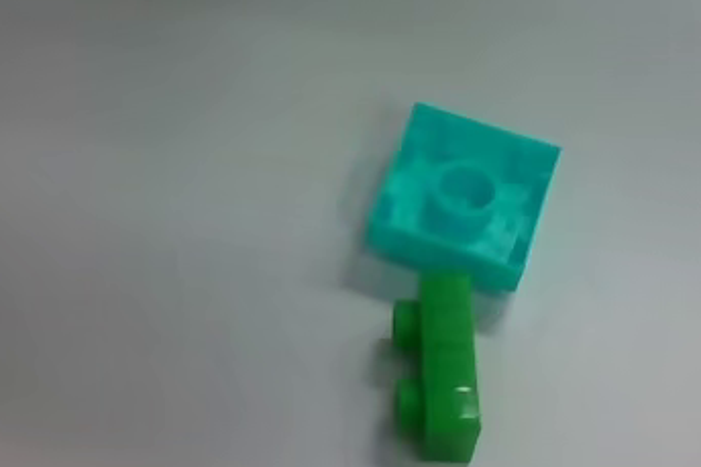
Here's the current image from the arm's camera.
### What's the range from the camera to the green block near (439, 402)? I need it in centimeters.
21.3 cm.

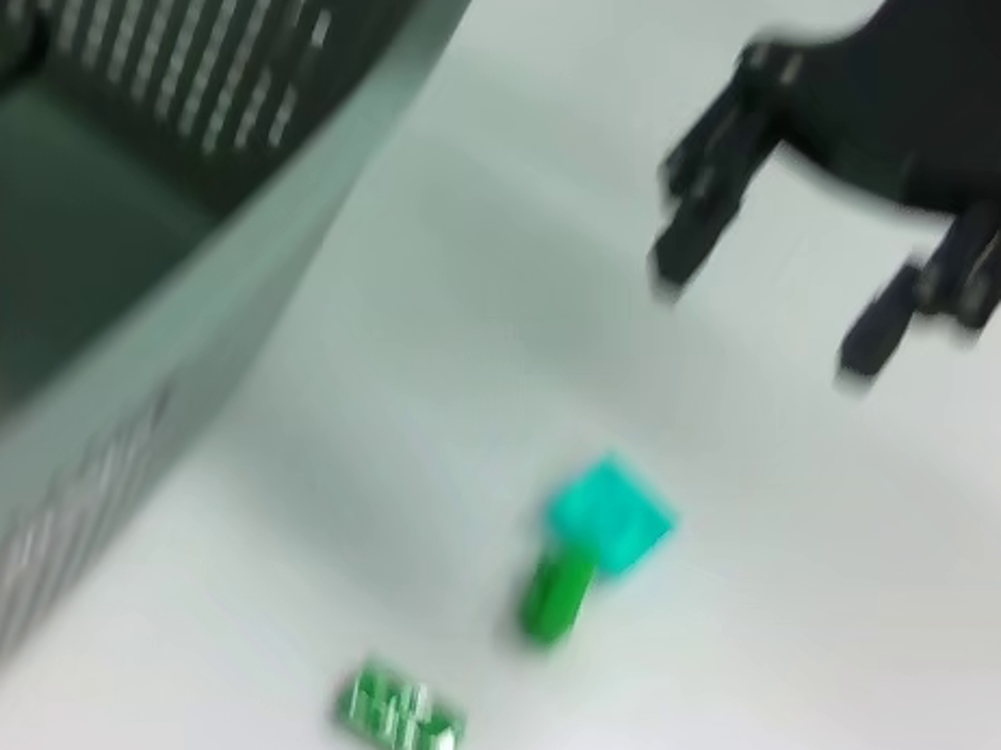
### What's the range from the camera to the teal block near (605, 512)? I need it in centimeters.
40.8 cm.

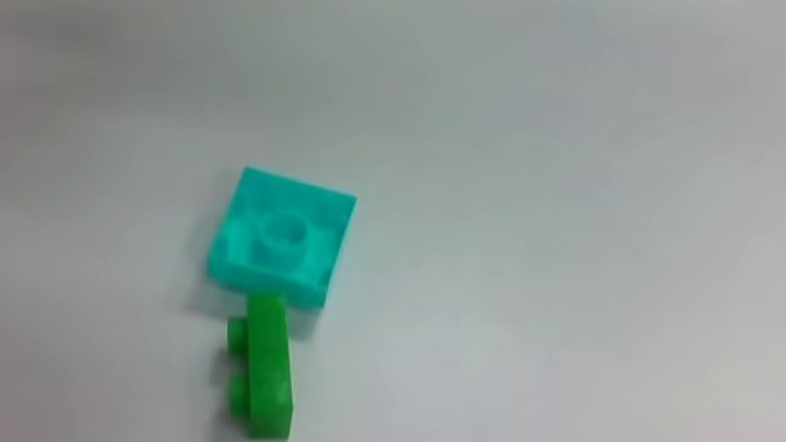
### What's the range from the camera to the teal block near (284, 228)? I need it in centimeters.
26.0 cm.

